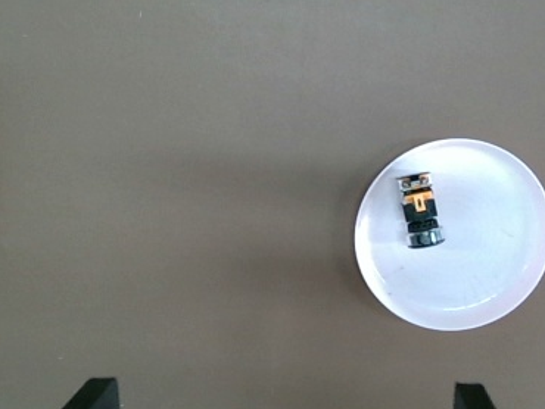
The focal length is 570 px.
At which pixel can you see the orange switch, and how far away, in mm? Answer "missing" if you can't see it.
420,214, 495 millimeters
How much is the distance from point 227,118 to point 313,55? Reply in plain English.
Somewhere around 98 millimeters.
Can you see the plate?
yes
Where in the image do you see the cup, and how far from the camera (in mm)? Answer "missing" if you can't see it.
missing
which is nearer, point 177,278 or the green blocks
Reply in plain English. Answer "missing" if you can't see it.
missing
